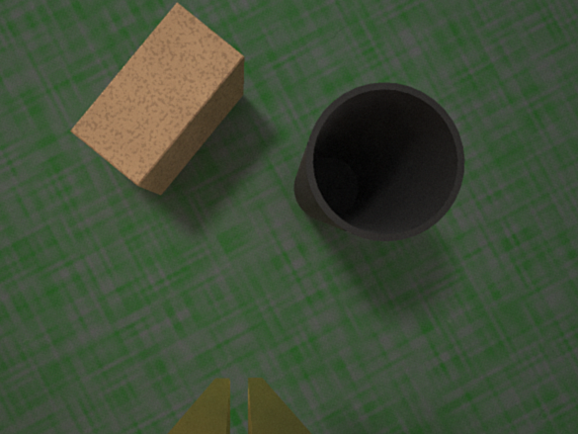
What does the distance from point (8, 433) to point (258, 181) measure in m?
0.248

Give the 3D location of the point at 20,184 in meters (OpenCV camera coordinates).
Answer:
(-0.189, -0.023, 0.239)

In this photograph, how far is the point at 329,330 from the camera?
10.44 inches

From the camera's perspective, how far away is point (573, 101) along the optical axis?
293mm

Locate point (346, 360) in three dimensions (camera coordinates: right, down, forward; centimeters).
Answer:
(3.9, 10.1, 26.6)

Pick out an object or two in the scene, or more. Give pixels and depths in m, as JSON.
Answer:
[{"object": "cup", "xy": [381, 163], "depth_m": 0.228}, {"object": "box", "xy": [165, 101], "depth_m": 0.196}]

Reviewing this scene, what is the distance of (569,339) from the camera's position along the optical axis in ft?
0.944

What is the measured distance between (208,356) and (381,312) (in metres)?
0.126

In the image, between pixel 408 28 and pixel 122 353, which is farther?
pixel 408 28

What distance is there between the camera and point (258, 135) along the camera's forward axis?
0.262 m

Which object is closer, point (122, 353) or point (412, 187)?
point (412, 187)

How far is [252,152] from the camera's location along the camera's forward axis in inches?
10.29

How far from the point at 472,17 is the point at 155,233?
276 mm

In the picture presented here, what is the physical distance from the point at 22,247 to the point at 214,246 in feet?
0.444

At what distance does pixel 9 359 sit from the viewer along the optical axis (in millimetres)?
234

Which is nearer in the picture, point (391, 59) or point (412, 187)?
point (412, 187)

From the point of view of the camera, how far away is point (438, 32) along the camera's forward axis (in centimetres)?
28.2

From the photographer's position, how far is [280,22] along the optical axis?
0.875ft
